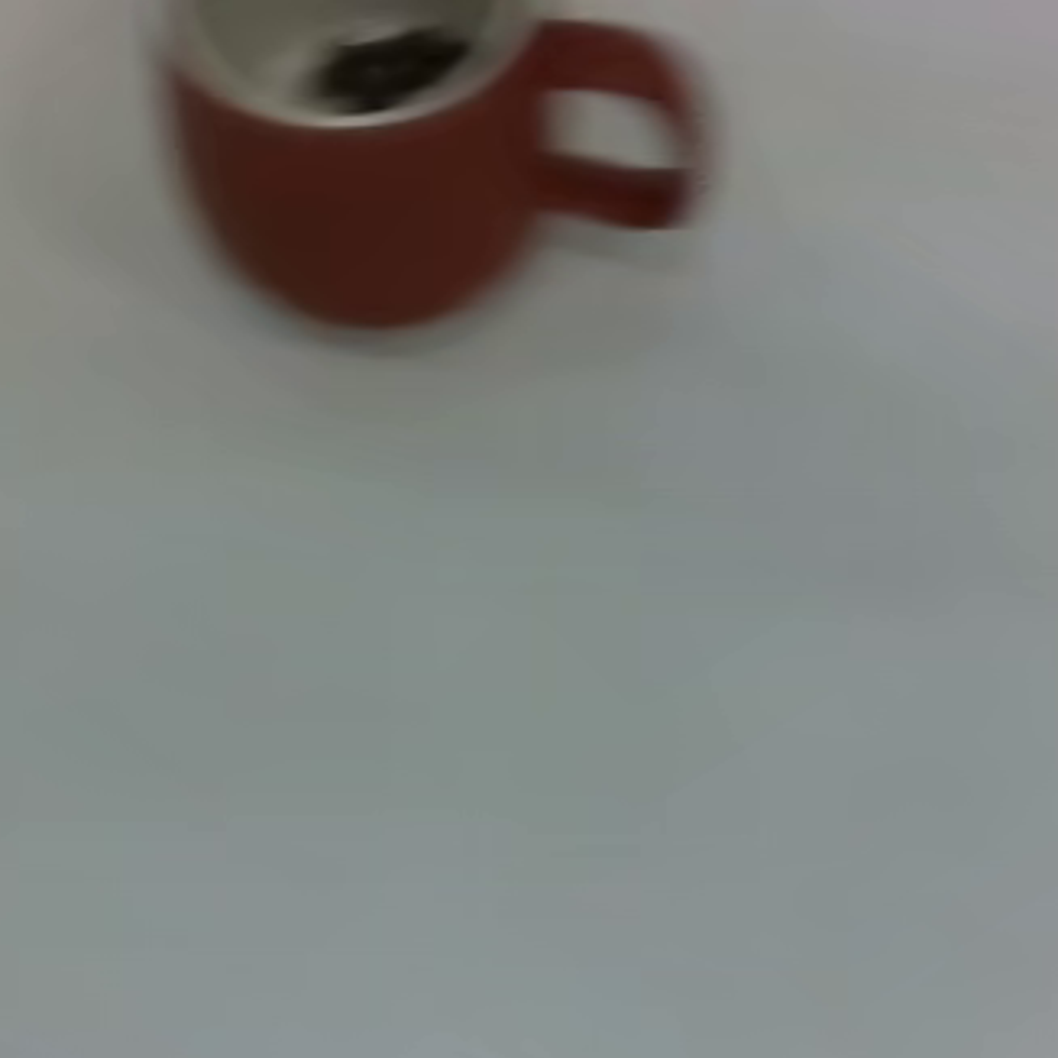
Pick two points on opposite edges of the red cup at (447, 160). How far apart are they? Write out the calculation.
Real size ≈ 12.6 cm
Endpoints: (182, 160), (703, 160)
Apparent size = 703 − 182 = 521 px
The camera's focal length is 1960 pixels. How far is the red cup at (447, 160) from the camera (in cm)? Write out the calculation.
Depth = focal length × real size ÷ apparent size = 1960 × 12.6 ÷ 521 = 47.4 cm
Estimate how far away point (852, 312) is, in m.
0.49
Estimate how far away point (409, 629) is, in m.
0.47
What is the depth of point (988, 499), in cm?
47.9
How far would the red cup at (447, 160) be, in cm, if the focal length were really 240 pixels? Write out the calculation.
Depth = focal length × real size ÷ apparent size = 240 × 12.6 ÷ 521 = 5.8 cm
